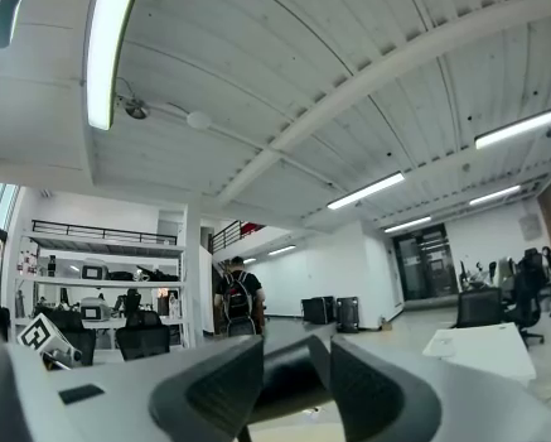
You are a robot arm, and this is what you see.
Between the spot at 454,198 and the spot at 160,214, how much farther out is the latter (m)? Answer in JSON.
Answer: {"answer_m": 4.67}
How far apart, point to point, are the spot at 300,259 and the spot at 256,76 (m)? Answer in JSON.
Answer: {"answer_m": 4.47}
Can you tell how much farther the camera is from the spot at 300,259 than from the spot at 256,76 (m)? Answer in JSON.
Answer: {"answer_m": 3.78}
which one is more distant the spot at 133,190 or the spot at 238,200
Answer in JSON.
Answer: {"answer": "spot at 238,200"}
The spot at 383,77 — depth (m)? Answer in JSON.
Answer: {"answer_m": 1.12}
